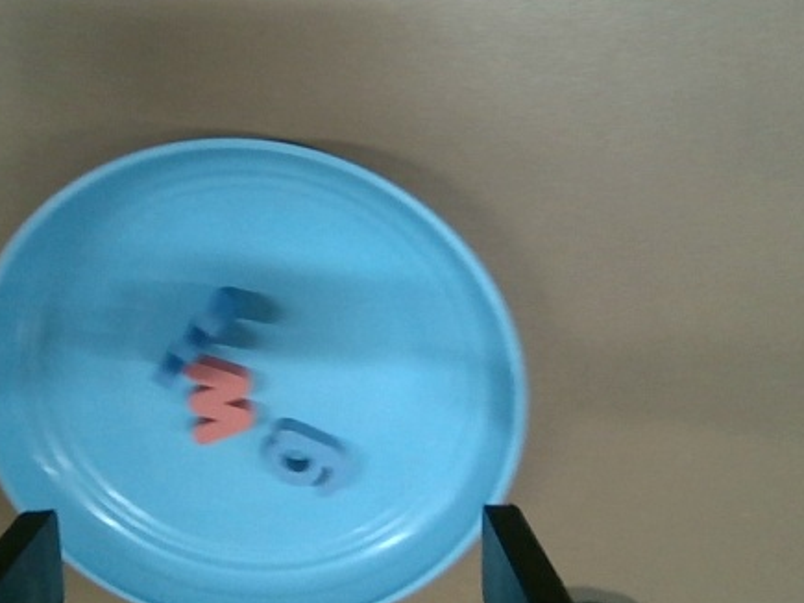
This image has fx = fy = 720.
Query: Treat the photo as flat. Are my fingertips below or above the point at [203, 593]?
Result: The fingertips appear above the point at [203, 593] in the photo.
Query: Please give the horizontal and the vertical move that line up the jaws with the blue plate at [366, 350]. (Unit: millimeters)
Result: 29 millimetres to the right and 13 millimetres up to line up with the blue plate at [366, 350].
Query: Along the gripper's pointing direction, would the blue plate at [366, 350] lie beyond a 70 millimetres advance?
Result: Yep
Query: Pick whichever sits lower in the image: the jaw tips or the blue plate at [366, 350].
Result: In the image, the jaw tips appear lower than the blue plate at [366, 350].
